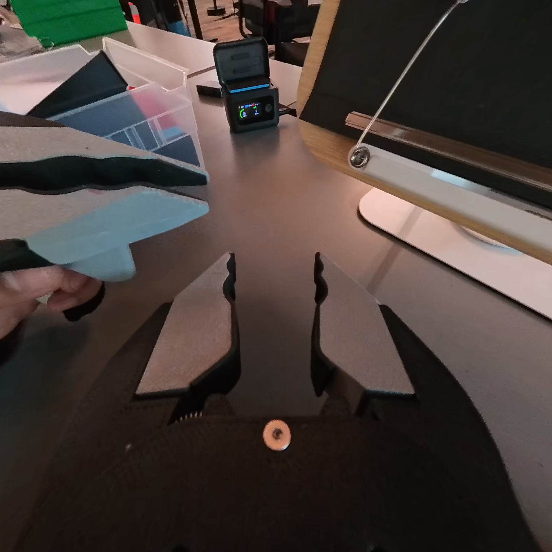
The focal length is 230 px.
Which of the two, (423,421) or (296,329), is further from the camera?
(296,329)

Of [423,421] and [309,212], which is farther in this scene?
[309,212]

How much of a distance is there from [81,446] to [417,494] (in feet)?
0.227

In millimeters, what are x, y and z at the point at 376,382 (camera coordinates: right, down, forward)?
(28, 30, 65)

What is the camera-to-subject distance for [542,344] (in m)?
0.163

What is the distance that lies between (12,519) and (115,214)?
0.598 feet

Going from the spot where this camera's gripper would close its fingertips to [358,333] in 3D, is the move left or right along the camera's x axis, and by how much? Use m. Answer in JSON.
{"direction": "right", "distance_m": 0.029}

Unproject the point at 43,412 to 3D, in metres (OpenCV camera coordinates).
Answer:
(-0.157, 0.092, 0.156)

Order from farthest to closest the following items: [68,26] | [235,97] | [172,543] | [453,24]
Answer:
[68,26] > [235,97] > [453,24] > [172,543]

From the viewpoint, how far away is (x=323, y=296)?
10.5 centimetres

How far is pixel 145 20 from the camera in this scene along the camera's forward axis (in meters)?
1.342

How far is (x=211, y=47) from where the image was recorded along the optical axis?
0.613 metres

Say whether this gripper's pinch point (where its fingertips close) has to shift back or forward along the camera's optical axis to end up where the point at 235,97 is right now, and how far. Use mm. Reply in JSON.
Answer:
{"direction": "forward", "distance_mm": 159}

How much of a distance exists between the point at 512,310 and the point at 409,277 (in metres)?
0.074

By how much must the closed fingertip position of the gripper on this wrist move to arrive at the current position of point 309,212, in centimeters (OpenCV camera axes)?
(3.7, -5.5, 9.8)

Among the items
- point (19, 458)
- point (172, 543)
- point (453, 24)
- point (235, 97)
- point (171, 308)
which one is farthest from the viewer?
point (235, 97)

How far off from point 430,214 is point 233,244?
20.0 cm

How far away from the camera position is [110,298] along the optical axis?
20.4 centimetres

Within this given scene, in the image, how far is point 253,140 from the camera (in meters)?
0.341

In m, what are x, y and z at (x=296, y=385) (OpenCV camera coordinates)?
(0.014, 0.074, 0.157)

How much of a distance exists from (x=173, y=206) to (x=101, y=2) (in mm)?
1124

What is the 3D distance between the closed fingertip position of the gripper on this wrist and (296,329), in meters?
0.064

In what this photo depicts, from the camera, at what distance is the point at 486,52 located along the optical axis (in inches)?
4.33

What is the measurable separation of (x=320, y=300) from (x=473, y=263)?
0.176 metres

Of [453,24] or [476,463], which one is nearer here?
[476,463]

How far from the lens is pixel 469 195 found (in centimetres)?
11.3

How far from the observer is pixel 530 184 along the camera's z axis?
0.110 meters
